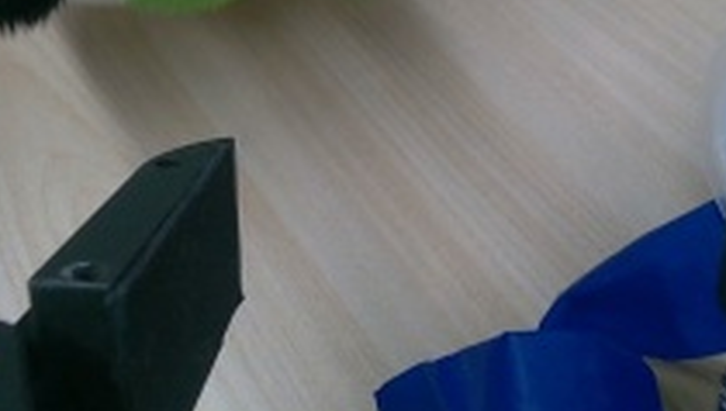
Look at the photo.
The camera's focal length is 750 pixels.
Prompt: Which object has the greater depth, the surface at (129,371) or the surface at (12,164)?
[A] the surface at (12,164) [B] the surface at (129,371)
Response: [A]

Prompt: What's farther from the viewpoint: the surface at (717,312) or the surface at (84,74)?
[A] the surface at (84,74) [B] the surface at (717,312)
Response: [A]

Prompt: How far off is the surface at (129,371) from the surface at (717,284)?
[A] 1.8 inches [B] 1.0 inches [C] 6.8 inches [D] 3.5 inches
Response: [D]

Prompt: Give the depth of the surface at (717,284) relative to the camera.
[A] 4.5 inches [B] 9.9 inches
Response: [A]

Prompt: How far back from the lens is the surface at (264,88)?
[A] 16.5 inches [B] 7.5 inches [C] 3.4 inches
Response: [B]

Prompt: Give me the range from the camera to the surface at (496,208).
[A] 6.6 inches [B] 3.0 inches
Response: [A]

